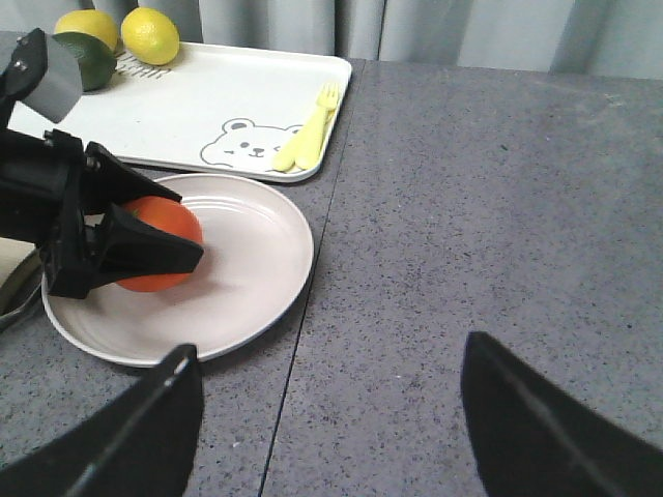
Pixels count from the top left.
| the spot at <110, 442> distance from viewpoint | 7.5 cm |
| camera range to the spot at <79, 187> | 32.5 cm |
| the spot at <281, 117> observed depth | 58.0 cm |
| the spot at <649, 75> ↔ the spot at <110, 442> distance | 78.8 cm |
